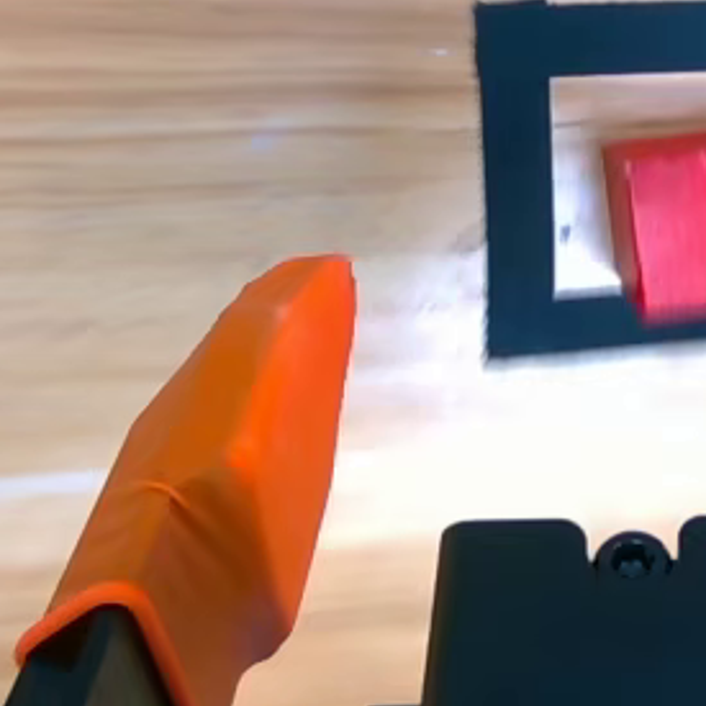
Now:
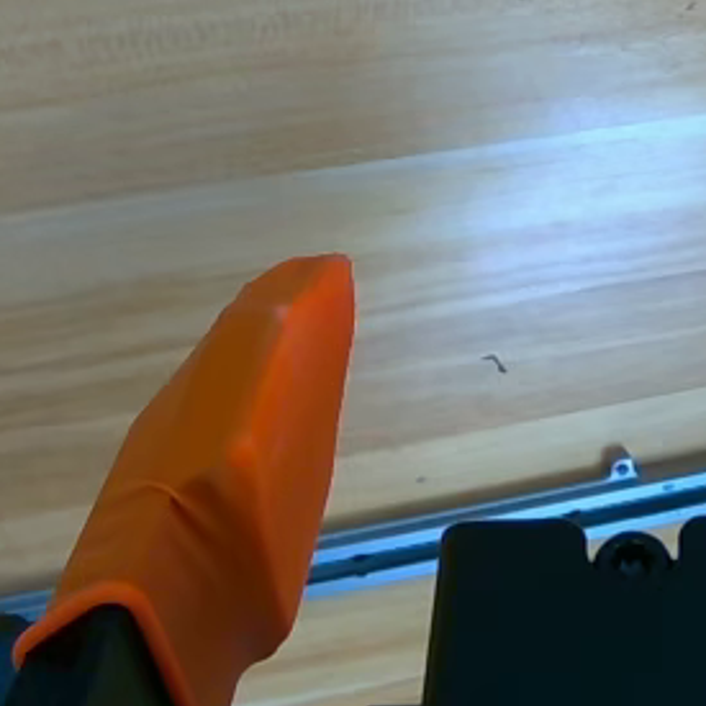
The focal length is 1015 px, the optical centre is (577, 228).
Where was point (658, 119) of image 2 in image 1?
hidden
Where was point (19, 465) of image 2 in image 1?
out of view
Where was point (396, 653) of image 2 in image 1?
out of view
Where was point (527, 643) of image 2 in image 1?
on the gripper
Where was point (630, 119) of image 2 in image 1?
hidden
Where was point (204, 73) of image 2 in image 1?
out of view
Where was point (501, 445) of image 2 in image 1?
out of view
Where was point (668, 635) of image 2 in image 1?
on the gripper
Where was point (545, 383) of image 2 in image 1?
out of view
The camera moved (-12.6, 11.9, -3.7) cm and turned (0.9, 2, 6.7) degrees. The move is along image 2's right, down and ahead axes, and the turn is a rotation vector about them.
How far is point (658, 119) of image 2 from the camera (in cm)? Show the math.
Match in image 1: hidden, so can't triangulate
Estimated depth ≈ 32.5 cm
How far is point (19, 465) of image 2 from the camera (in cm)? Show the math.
Match in image 1: out of view, so can't triangulate
Estimated depth ≈ 30.2 cm
